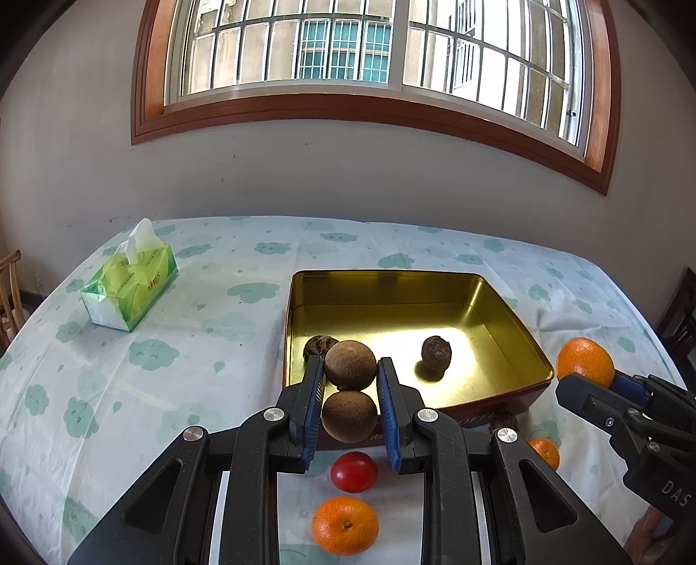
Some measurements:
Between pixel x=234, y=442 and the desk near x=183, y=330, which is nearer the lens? Pixel x=234, y=442 is closer.
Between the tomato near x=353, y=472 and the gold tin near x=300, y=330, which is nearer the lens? The tomato is closer.
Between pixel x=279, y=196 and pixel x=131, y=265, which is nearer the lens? Pixel x=131, y=265 is closer.
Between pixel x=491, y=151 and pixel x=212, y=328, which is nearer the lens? Pixel x=212, y=328 is closer.
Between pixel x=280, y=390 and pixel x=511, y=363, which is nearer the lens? Pixel x=280, y=390 is closer.
